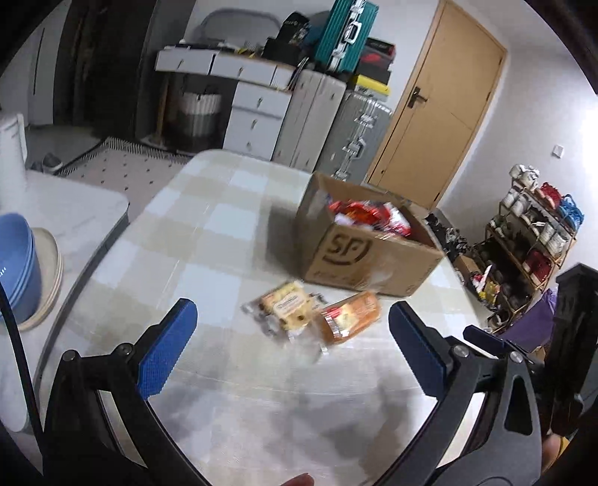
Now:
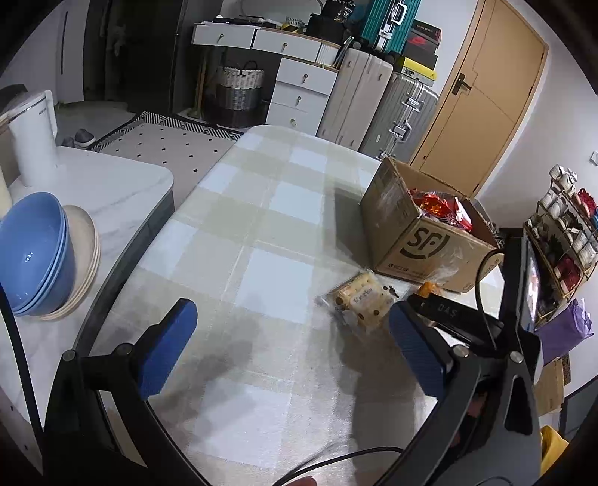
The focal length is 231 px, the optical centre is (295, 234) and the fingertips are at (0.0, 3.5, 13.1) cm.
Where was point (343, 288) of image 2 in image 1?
[267, 296]
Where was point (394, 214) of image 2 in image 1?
[316, 224]
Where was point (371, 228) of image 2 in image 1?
[301, 241]
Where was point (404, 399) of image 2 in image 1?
[335, 397]
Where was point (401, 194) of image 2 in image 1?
[322, 205]
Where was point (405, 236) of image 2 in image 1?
[324, 244]
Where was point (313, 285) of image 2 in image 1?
[240, 295]
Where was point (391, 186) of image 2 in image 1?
[315, 199]
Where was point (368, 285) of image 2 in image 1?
[293, 293]
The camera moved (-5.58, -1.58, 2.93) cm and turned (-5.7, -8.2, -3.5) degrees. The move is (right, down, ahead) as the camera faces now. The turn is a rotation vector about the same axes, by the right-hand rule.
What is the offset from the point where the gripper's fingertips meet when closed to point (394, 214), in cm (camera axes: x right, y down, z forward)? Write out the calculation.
Match in image 1: (316, 224)
Lens distortion: too large to triangulate
Estimated depth ≈ 29.6 cm
Right of the camera ≈ 13.8 cm
Down from the camera ≈ -2.9 cm
From the fingertips = (right, down, depth) - fingertips = (13.8, -2.9, 29.6) - (0.0, 3.5, 13.1) = (13.8, -6.4, 16.5) cm
Would closing now pinch that exact spot? no
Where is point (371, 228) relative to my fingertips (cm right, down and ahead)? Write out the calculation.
Match in image 1: (301, 241)
Lens distortion: too large to triangulate
Estimated depth ≈ 35.6 cm
Right of the camera ≈ 12.2 cm
Down from the camera ≈ -0.9 cm
From the fingertips = (right, down, depth) - fingertips = (12.2, -0.9, 35.6) - (0.0, 3.5, 13.1) = (12.2, -4.4, 22.5) cm
Would closing now pinch that exact spot? no
